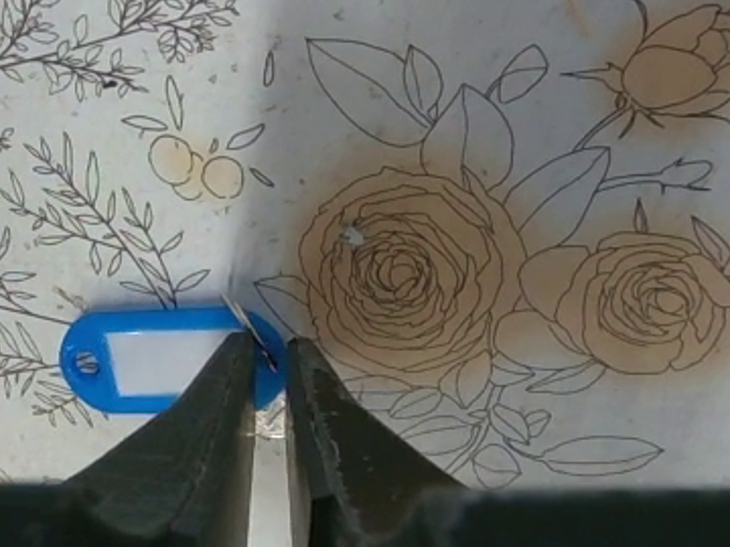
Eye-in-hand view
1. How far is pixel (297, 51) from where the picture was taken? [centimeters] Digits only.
13.5
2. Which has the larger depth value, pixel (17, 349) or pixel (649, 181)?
pixel (17, 349)
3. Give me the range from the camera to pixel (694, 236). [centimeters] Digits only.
13.5
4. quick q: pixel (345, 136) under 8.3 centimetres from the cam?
No.
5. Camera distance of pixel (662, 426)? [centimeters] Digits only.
14.7
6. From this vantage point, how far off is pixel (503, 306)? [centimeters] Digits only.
14.4
